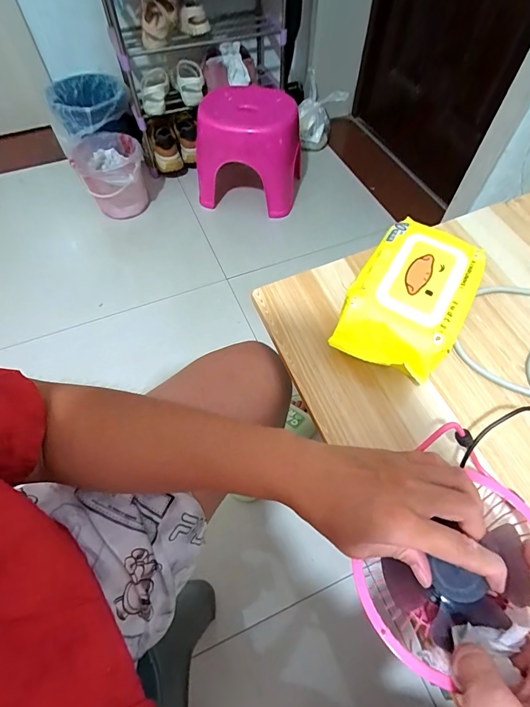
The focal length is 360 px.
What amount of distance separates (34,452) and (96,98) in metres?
1.536

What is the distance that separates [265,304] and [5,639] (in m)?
0.328

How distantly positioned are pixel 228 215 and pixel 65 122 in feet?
2.075

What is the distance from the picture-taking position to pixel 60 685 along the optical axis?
21.6 centimetres

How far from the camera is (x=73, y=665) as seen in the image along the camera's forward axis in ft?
0.736

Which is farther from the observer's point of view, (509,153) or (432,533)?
(509,153)

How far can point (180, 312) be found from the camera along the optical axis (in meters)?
1.085

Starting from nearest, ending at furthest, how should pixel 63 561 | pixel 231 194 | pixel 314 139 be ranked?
pixel 63 561 → pixel 231 194 → pixel 314 139

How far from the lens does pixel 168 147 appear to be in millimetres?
1237

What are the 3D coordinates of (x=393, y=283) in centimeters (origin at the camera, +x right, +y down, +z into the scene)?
(12.0, -6.5, 34.0)

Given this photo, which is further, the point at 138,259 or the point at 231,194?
the point at 138,259

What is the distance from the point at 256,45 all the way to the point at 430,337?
133.5 cm

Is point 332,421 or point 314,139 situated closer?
point 332,421

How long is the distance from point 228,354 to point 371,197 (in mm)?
1485

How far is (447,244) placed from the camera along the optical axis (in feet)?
1.199

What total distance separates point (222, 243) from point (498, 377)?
1130 millimetres

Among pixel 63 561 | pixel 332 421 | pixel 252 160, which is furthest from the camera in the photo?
pixel 252 160

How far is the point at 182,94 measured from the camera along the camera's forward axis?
3.705ft

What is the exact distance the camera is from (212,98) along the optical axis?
1.031 metres

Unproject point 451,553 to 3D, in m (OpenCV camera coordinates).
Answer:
(0.113, 0.122, 0.222)

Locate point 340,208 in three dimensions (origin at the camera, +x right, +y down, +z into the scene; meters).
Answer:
(0.330, -0.632, 1.584)

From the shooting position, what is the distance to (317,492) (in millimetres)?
246

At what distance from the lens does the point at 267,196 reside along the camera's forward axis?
1.177 meters
